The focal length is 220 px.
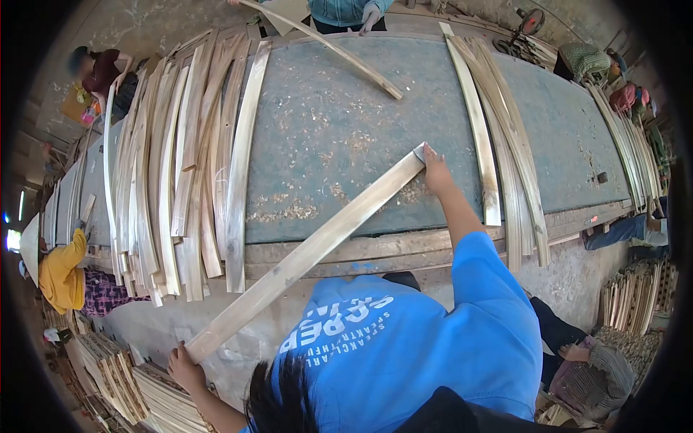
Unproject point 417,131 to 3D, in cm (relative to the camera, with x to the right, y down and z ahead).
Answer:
(22.3, -26.4, 63.0)

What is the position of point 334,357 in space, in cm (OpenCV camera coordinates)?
(-1.3, 16.6, 22.2)

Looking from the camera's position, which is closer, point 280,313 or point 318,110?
point 318,110

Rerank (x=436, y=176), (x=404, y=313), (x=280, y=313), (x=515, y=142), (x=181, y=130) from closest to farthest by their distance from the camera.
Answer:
(x=404, y=313) → (x=436, y=176) → (x=515, y=142) → (x=181, y=130) → (x=280, y=313)

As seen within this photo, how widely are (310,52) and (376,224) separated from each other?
0.730 meters

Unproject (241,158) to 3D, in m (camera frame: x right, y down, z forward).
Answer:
(-0.317, -0.174, 0.607)

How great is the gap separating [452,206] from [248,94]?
2.421 feet

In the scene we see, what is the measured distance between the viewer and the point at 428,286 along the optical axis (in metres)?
1.302

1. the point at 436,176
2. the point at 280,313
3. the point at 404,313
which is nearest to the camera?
the point at 404,313

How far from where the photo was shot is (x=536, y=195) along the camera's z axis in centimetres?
53.4

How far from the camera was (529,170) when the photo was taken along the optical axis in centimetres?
54.7

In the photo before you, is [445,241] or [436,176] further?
[445,241]

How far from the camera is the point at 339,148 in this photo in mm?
628

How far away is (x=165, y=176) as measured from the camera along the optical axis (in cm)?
56.9

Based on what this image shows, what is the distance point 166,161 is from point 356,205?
2.244ft

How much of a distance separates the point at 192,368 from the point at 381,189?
67.9cm

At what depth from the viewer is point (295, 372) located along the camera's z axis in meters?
0.200

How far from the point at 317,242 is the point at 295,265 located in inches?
2.85

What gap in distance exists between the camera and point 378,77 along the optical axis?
595mm

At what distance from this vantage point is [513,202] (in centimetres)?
54.6

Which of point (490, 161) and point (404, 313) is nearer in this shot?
point (404, 313)

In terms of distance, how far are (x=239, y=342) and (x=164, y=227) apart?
47.16 inches

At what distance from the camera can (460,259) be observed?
0.367 meters
